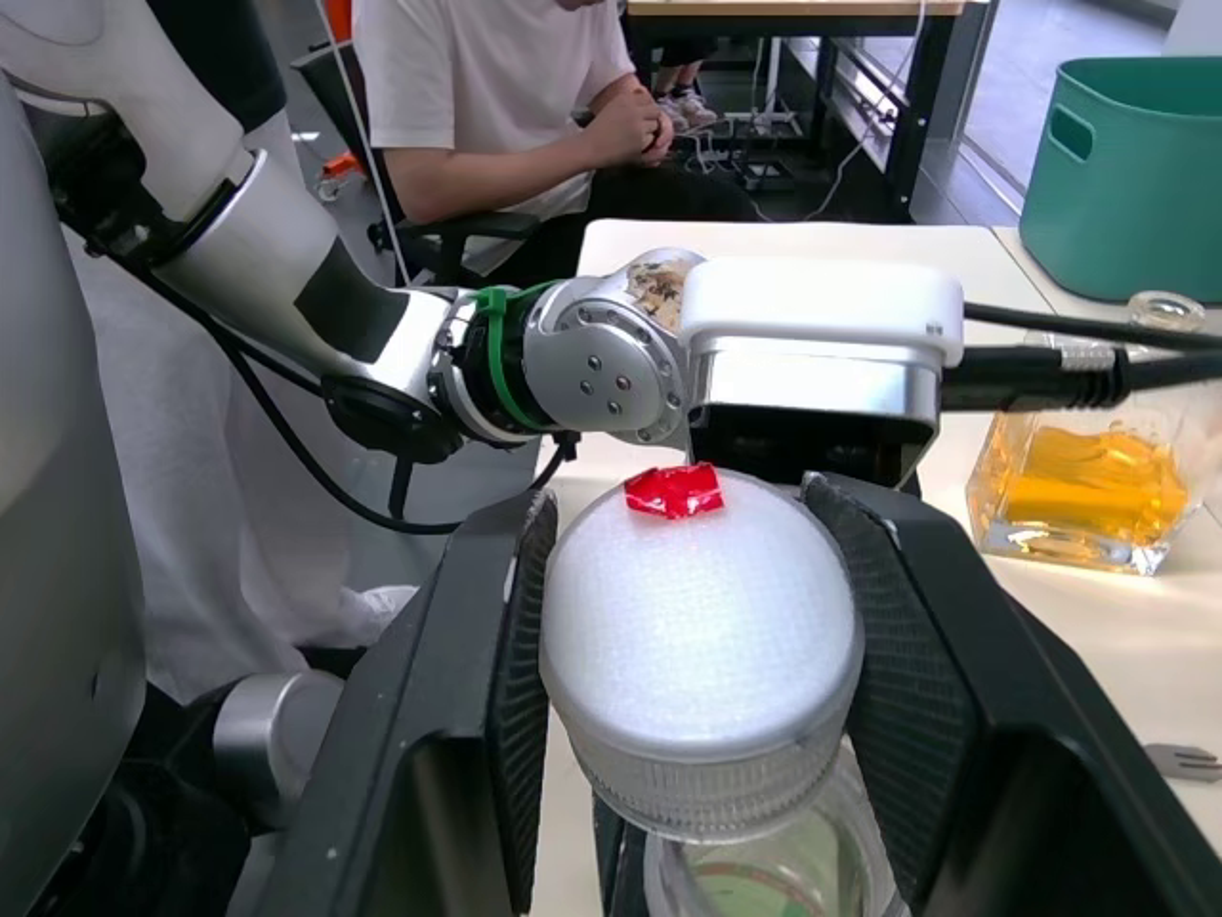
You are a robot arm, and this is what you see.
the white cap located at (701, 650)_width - 3 centimetres
